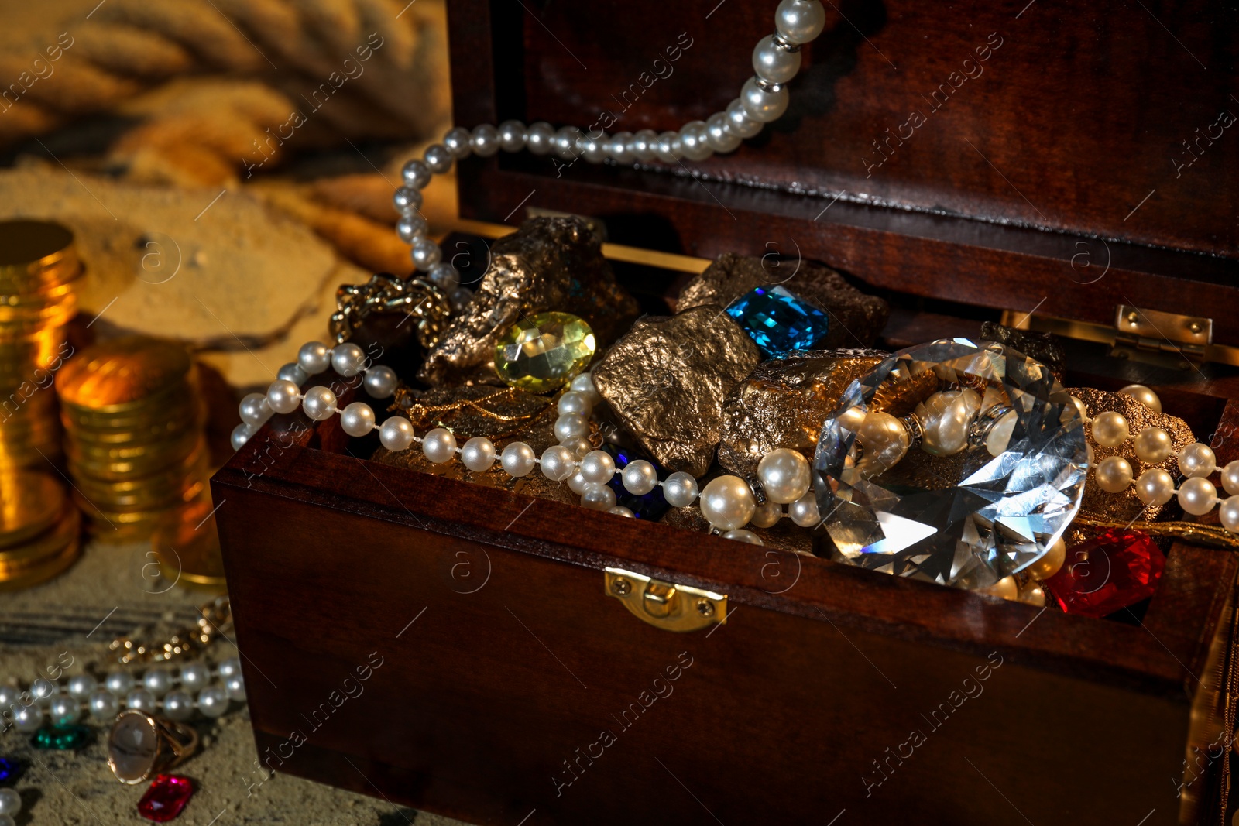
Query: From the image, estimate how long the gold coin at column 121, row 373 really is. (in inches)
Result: 1.5 in
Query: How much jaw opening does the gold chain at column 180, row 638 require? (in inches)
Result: 0.3 in
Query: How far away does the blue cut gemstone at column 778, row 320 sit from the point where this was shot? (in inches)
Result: 16.9 in
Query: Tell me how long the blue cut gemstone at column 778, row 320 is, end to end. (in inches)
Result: 0.9 in
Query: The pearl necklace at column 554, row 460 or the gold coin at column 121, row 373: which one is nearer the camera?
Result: the pearl necklace
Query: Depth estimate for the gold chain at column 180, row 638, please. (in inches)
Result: 18.7 in
